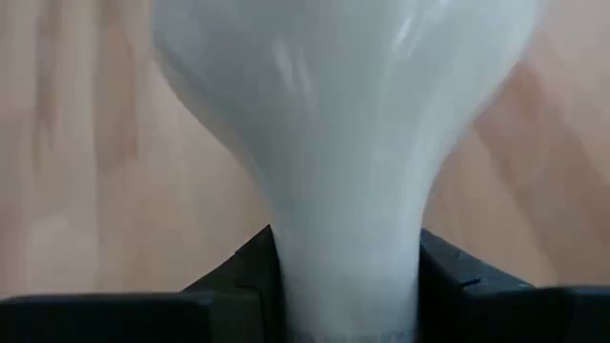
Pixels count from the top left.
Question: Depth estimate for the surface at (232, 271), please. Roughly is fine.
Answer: 7 cm

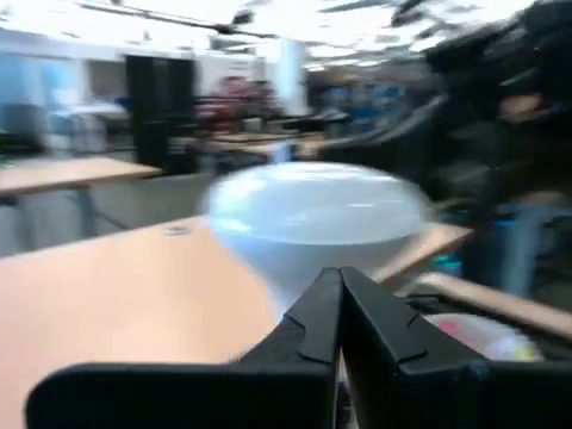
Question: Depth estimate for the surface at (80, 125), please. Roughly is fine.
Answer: 413 cm

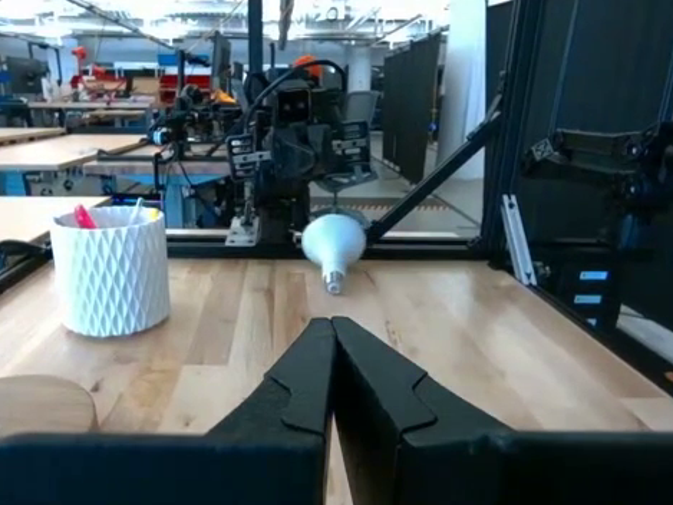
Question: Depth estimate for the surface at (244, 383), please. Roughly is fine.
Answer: 42 cm

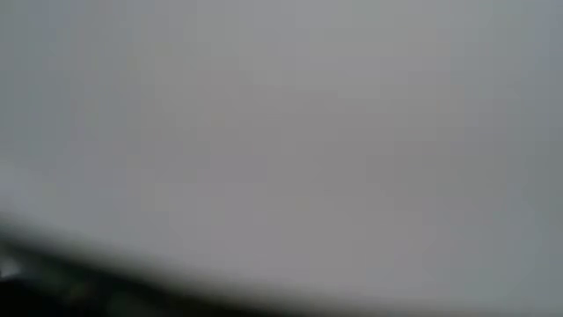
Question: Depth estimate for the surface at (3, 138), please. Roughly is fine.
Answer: 4 cm

